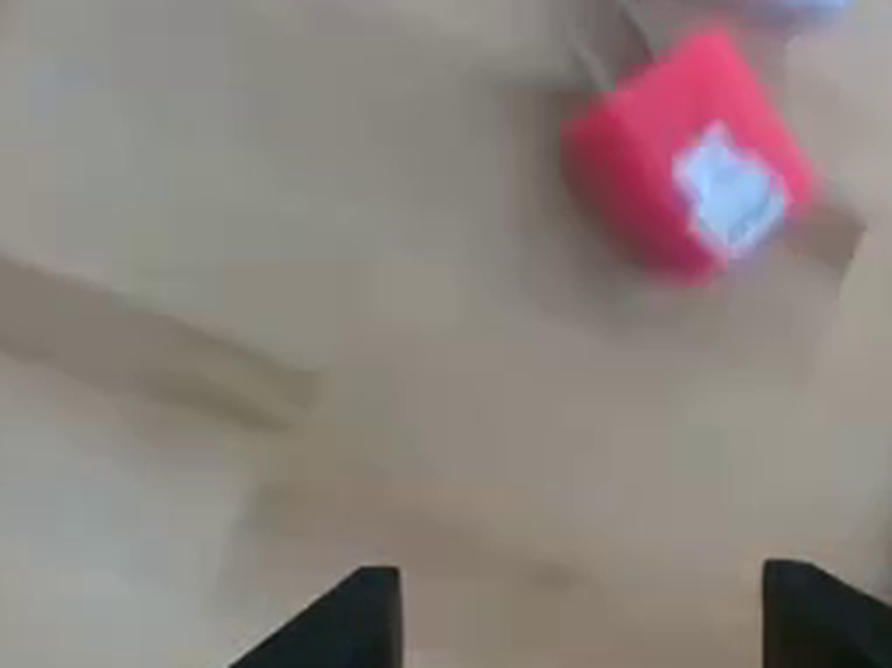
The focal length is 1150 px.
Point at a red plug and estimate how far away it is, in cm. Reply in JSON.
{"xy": [687, 162], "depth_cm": 21.1}
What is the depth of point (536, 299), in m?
0.244
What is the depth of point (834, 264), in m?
0.252
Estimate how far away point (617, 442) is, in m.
0.251
